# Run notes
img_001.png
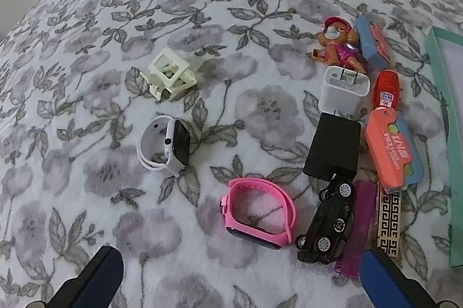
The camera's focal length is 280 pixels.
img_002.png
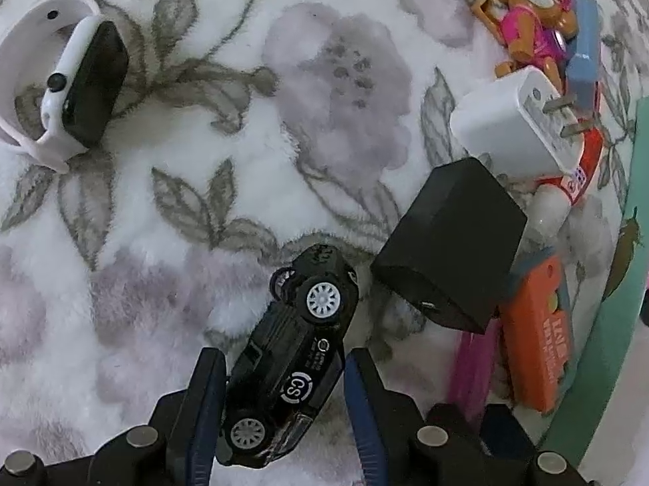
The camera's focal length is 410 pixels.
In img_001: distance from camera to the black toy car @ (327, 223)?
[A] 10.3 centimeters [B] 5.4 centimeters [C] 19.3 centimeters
[C] 19.3 centimeters
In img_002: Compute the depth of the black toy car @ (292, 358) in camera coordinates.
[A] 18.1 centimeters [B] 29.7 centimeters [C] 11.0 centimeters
[C] 11.0 centimeters
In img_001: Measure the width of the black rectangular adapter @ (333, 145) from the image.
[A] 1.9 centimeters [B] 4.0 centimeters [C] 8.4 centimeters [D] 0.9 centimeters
[B] 4.0 centimeters
